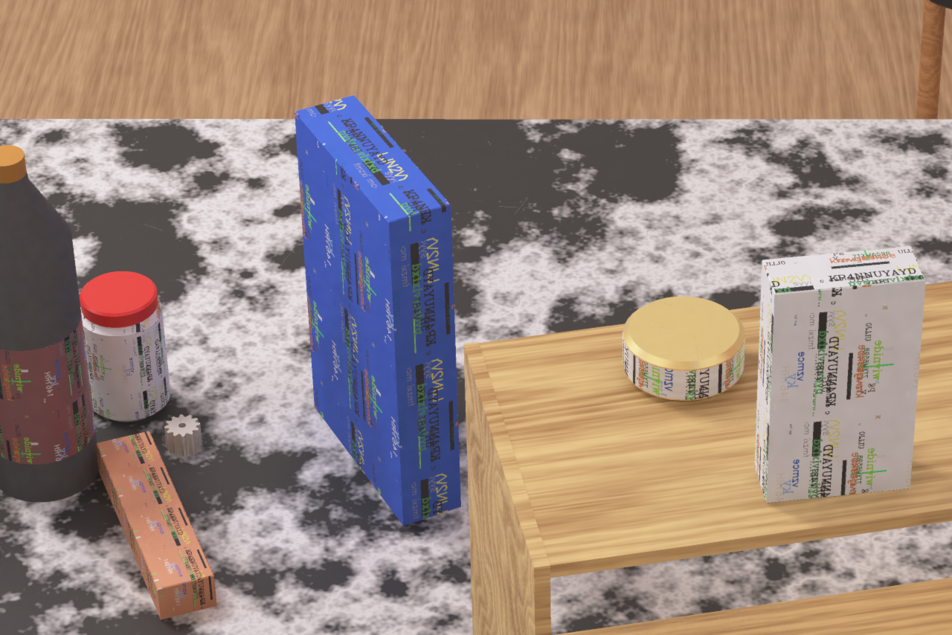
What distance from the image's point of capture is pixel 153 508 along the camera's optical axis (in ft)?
8.248

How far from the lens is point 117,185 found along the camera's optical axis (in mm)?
2955

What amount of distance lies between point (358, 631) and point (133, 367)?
13.22 inches

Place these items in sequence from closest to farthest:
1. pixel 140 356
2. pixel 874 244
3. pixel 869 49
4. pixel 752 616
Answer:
pixel 752 616
pixel 140 356
pixel 874 244
pixel 869 49

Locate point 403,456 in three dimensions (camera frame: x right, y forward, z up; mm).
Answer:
(-58, 2498, -111)

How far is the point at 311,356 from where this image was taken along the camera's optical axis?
8.651 ft

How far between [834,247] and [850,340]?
2.756 feet

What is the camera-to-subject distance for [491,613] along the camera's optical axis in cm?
227.4

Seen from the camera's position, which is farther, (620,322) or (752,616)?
(620,322)

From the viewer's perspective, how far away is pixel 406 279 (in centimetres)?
240.2

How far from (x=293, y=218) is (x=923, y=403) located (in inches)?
35.03

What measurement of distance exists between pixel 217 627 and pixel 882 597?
20.42 inches

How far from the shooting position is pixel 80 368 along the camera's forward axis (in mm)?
2530

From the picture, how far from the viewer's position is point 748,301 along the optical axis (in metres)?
2.780

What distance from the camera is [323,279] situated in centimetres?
254.6

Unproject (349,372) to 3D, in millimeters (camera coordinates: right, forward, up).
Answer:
(-103, 2553, -45)

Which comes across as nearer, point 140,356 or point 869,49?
point 140,356
